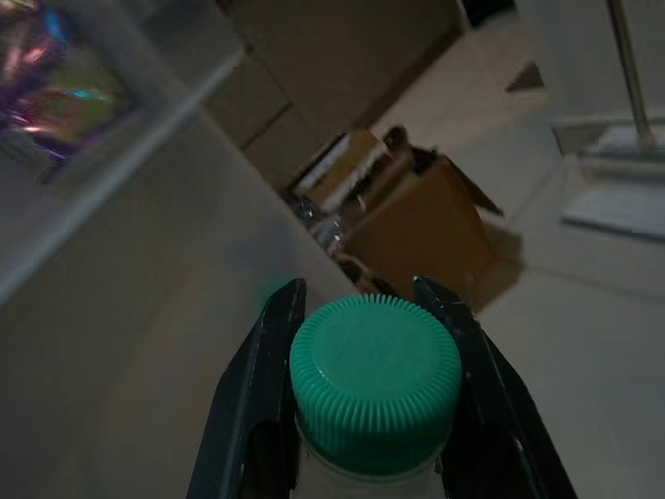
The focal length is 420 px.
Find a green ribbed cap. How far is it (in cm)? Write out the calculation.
Location: (377, 366)
Edge pixels: (375, 295), (375, 474)
Size in the image = 474 - 295 = 179 px
Actual size ~ 3.0 cm
Distance from the camera = focal length * actual size / size in the image = 420 * 3.0 / 179 = 7.0 cm
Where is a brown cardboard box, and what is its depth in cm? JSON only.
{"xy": [426, 231], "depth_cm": 83.1}
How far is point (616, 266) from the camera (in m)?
0.812
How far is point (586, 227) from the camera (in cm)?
88.3
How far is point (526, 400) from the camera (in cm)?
6.7
